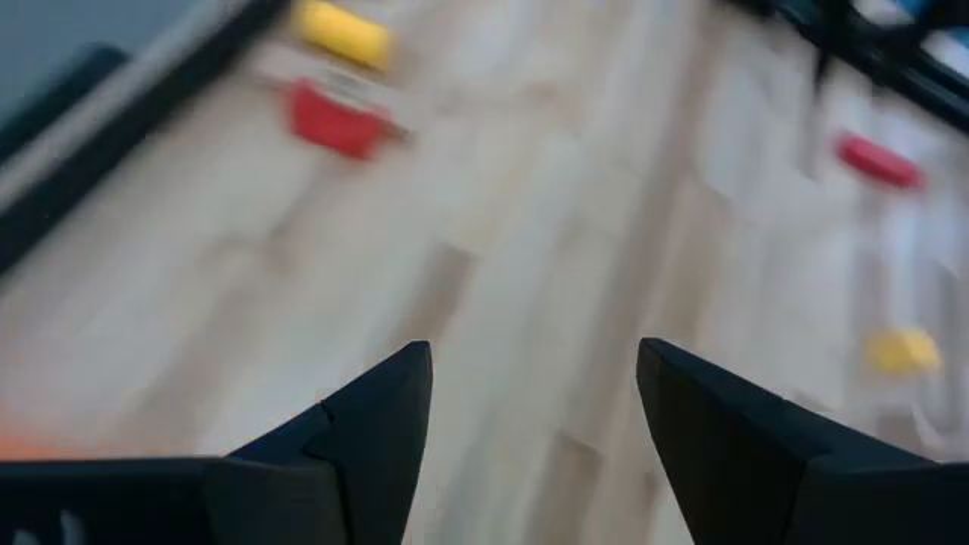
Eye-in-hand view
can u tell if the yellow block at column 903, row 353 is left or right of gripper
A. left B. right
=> B
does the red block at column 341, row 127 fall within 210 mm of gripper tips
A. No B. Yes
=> A
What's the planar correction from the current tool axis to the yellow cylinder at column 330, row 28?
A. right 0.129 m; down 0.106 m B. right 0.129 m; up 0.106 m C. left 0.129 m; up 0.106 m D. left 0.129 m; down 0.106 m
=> C
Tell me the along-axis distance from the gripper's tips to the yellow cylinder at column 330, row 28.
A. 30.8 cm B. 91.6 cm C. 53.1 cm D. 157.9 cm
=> A
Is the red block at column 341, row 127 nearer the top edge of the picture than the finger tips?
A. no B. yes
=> B
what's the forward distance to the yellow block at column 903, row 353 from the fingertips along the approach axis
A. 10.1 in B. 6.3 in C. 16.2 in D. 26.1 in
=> A
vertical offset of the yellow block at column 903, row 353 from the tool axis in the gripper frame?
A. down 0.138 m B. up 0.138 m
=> A
